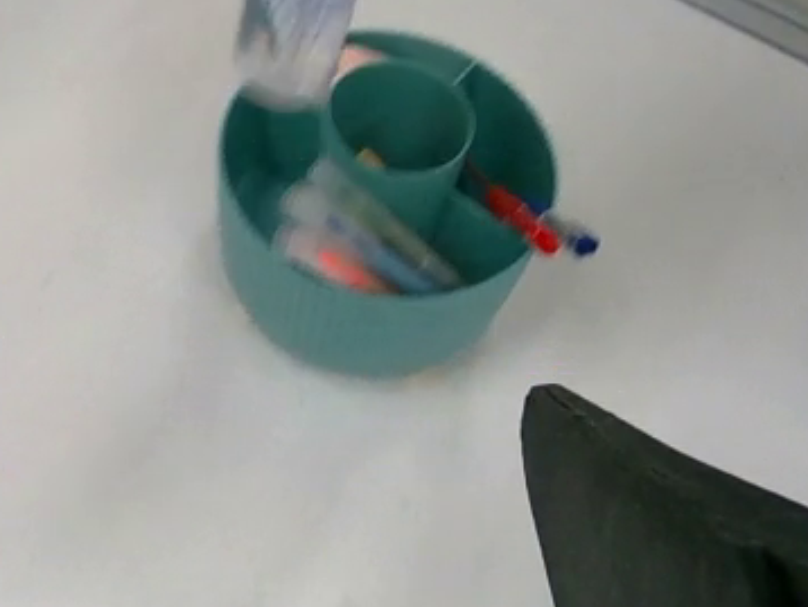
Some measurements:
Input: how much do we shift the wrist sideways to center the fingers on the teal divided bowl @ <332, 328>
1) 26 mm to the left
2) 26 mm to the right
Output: 2
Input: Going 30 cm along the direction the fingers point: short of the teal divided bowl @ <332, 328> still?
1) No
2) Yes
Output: 1
